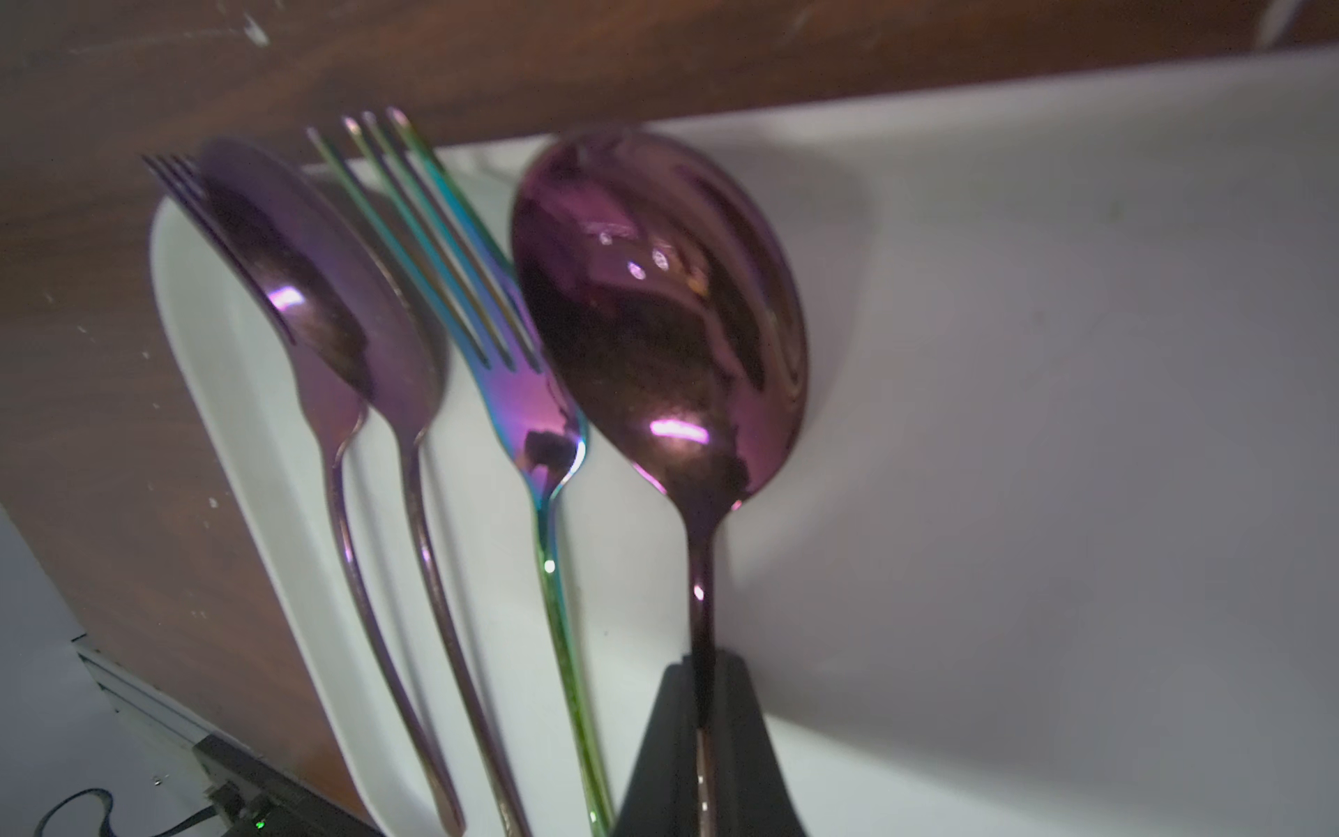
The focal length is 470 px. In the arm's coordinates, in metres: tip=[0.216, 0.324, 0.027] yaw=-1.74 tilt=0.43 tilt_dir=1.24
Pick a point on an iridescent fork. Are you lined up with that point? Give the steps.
Iridescent fork: at (471, 291)
Where the gripper would land: (690, 675)
Error right in the picture ~ -0.037 m
Error up in the picture ~ 0.072 m
Picture right, in the arm's axes = (cos(yaw), sin(yaw)) = (cos(-1.74), sin(-1.74)) = (-0.168, -0.986)
Picture up, in the arm's axes = (-sin(yaw), cos(yaw)) = (0.986, -0.168)
Move = error right * picture right + error up * picture up = -0.037 * (-0.168, -0.986) + 0.072 * (0.986, -0.168) = (0.077, 0.024) m
New position = tip + move = (0.216, 0.324) + (0.077, 0.024) = (0.293, 0.348) m
Distance to move = sqrt(0.077**2 + 0.024**2) = 0.081 m
Lined up (within 0.02 m)? 0.081 >= 0.02, so no
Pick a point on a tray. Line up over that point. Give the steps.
Tray: at (1029, 573)
Where the gripper would land: (690, 675)
Error right in the picture ~ 0.049 m
Error up in the picture ~ 0.041 m
Picture right, in the arm's axes = (cos(yaw), sin(yaw)) = (cos(-1.74), sin(-1.74)) = (-0.168, -0.986)
Picture up, in the arm's axes = (-sin(yaw), cos(yaw)) = (0.986, -0.168)
Move = error right * picture right + error up * picture up = 0.049 * (-0.168, -0.986) + 0.041 * (0.986, -0.168) = (0.032, -0.055) m
New position = tip + move = (0.216, 0.324) + (0.032, -0.055) = (0.248, 0.269) m
Distance to move = sqrt(0.032**2 + (-0.055)**2) = 0.064 m
Lined up before the move (within 0.02 m)? 0.064 >= 0.02, so no
